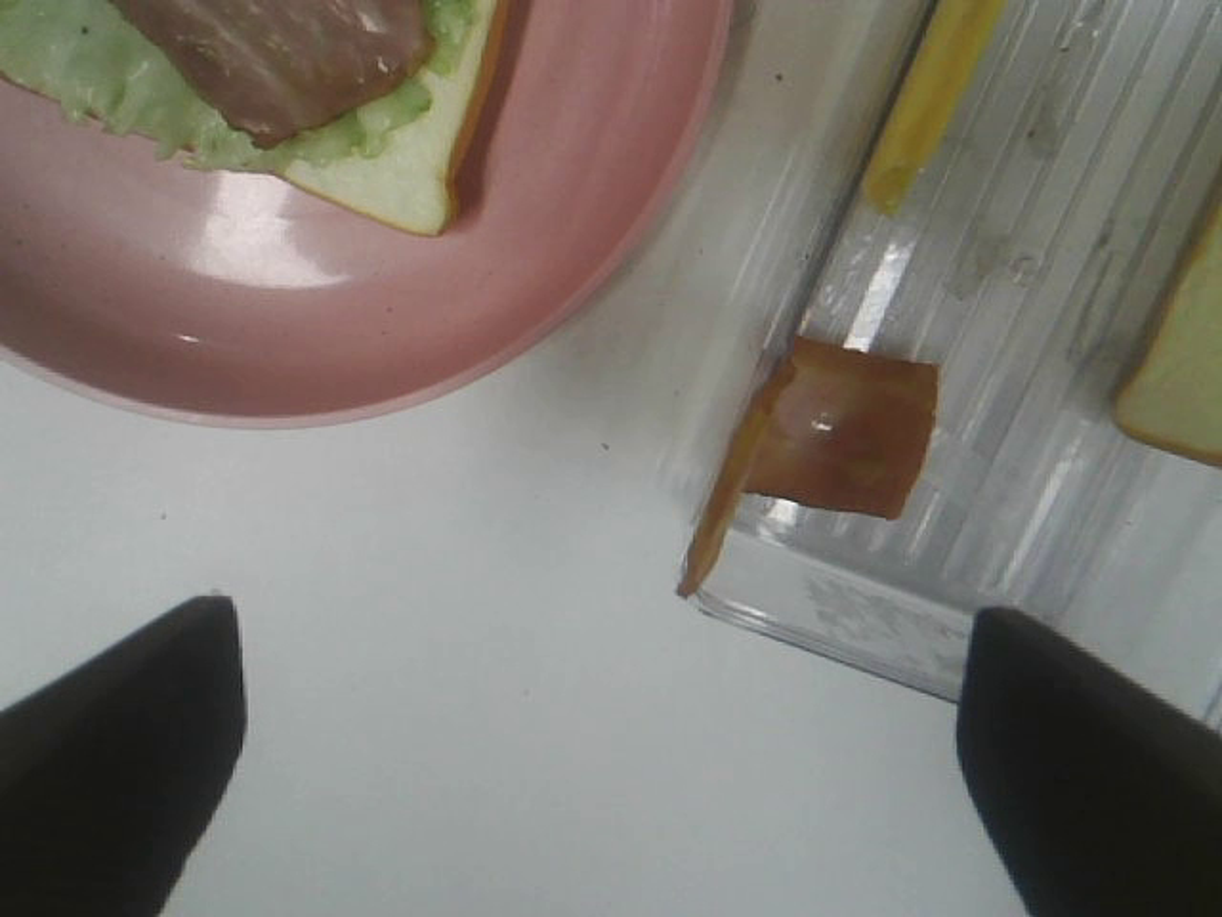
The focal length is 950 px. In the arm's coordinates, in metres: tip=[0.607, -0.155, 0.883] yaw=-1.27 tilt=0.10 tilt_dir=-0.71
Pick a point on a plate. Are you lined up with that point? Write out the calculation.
Plate: at (218, 297)
Going straight down, the gripper lands at: (558, 384)
Offset right in the picture ≈ -0.082 m
Offset up in the picture ≈ 0.023 m
Picture right, in the arm's axes = (cos(yaw), sin(yaw)) = (cos(-1.27), sin(-1.27)) = (0.296, -0.955)
Picture up, in the arm's axes = (-sin(yaw), cos(yaw)) = (0.955, 0.296)
Move = offset right × picture right + offset up × picture up = -0.082 × (0.296, -0.955) + 0.023 × (0.955, 0.296) = (-0.002, 0.085) m
New position = tip + move = (0.607, -0.155) + (-0.002, 0.085) = (0.605, -0.070) m
Distance to move = √((-0.002)² + 0.085²) = 0.085 m
Lined up (within 0.02 m)? 0.085 ≥ 0.02, so no
